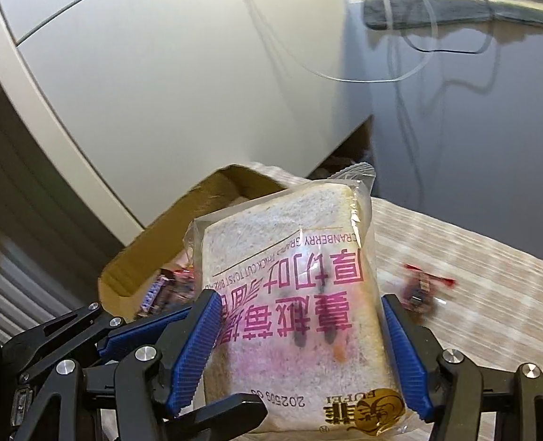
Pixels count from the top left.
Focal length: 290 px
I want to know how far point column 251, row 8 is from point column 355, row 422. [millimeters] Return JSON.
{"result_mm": 544}
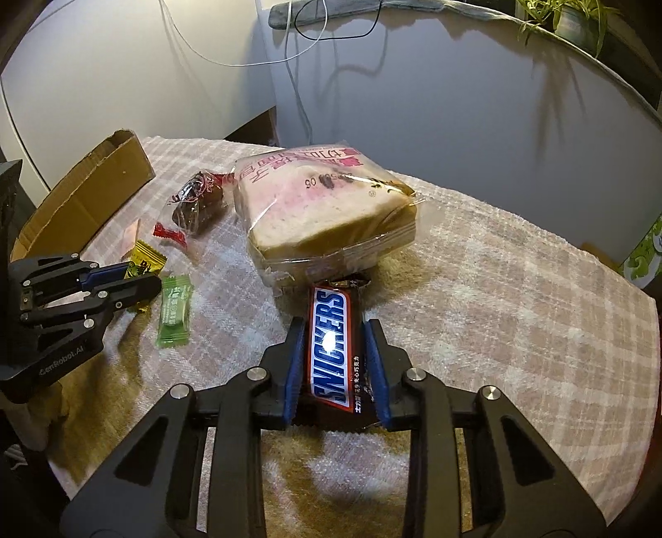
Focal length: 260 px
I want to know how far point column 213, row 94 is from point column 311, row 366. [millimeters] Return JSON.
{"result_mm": 630}
